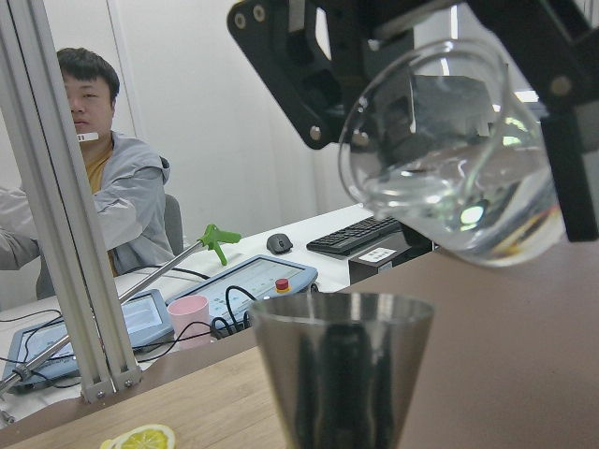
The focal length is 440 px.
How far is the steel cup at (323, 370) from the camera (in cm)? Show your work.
Actual size: about 4.5 cm
Edge pixels: (266, 370), (418, 370)
Size in pixels = 418 - 266 = 152 px
Depth = focal length * actual size / size in pixels = 440 * 4.5 / 152 = 13.0 cm
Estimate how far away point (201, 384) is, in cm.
51.7
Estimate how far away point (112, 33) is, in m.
2.20
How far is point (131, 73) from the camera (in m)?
2.27
